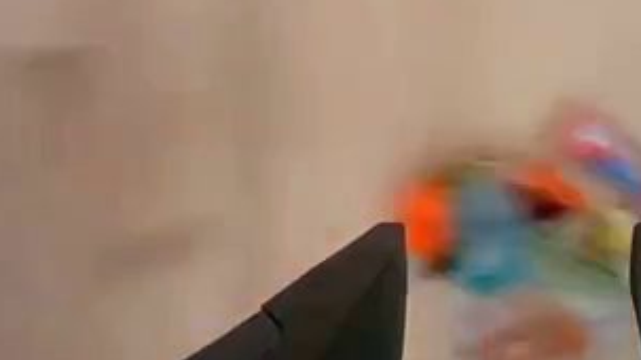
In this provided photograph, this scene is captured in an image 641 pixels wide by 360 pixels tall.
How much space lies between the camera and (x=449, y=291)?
26.8 cm

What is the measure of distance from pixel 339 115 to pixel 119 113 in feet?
0.229

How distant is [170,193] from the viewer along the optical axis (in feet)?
0.786

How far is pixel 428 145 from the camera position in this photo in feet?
0.829

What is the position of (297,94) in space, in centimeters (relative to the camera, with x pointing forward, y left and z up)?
(24.0, 0.7, 2.9)

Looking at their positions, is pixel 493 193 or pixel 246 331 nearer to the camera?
pixel 246 331

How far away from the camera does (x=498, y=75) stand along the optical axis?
252 millimetres

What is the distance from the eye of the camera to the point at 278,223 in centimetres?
24.9

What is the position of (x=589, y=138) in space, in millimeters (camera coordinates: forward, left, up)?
(265, -109, 16)

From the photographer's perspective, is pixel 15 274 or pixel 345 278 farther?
pixel 15 274

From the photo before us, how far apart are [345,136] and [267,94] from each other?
31mm

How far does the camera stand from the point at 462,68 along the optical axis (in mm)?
249

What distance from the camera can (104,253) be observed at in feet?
0.788

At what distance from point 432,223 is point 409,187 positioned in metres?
0.018

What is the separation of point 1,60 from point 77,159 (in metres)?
0.036

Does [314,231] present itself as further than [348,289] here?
Yes

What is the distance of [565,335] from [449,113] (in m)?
0.113

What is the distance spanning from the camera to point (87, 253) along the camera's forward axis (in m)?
0.239

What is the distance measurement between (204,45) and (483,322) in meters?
0.151

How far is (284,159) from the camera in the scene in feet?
0.801

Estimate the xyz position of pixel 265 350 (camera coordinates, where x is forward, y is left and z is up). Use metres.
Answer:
(0.069, 0.005, -0.016)
